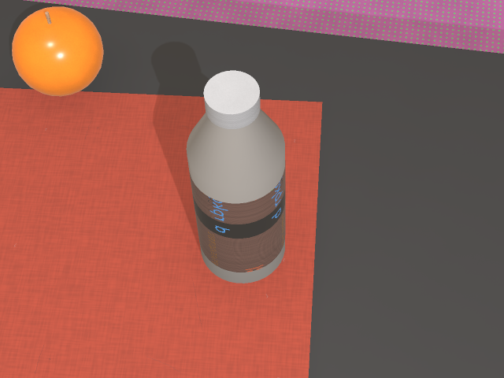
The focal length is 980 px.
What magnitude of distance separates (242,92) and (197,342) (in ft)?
0.594

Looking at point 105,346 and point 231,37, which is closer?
point 105,346

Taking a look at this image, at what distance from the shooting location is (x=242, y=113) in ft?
1.683

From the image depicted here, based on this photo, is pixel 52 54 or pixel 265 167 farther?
pixel 52 54

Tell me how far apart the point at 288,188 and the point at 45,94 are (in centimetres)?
19.4

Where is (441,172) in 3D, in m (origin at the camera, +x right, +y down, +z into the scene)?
(0.133, -0.011, 0.686)

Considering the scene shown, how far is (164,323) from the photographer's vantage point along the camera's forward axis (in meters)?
0.626

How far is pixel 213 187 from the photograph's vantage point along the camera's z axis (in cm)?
55.1

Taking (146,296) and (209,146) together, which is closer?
(209,146)

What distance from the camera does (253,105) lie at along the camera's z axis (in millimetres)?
515

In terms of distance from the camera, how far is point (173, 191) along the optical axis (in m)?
0.682

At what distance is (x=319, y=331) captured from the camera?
24.49 inches

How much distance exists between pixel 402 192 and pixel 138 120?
19.8 centimetres

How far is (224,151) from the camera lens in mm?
534

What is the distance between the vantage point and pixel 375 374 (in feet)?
1.984

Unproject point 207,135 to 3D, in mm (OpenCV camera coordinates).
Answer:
(-24, -29, 537)

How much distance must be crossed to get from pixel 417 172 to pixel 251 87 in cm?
20.7

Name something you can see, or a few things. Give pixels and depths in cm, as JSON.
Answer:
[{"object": "bottle", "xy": [238, 181], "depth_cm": 54.3}]
